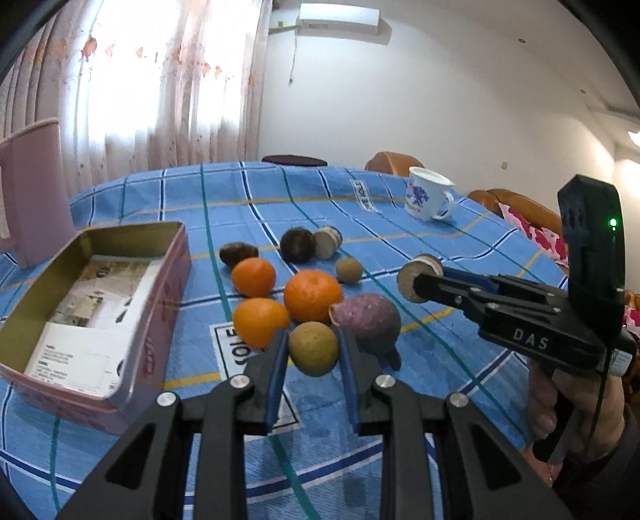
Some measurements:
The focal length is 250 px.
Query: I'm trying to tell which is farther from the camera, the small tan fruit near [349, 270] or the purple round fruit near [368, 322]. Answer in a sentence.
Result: The small tan fruit is the farther one.
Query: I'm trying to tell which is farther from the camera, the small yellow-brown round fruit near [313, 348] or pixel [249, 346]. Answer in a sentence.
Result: Pixel [249, 346] is the farther one.
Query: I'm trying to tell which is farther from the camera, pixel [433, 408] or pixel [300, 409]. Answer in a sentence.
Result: Pixel [300, 409] is the farther one.
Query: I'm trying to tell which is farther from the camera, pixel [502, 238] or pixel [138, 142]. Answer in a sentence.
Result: Pixel [138, 142] is the farther one.
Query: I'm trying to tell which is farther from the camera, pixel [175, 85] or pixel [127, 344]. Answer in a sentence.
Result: Pixel [175, 85] is the farther one.
